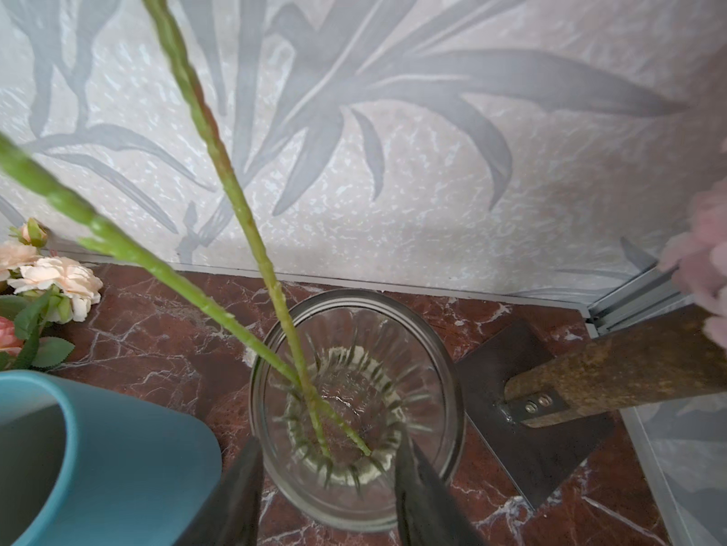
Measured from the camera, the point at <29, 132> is 10.1 in away.
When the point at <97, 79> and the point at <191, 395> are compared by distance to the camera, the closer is the point at <97, 79>.
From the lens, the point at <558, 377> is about 12.0 in away.
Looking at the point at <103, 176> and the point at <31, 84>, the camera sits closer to the point at <31, 84>.
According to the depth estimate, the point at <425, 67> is 9.4 in from the camera.
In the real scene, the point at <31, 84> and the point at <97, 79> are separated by 2.4 in, point to point.
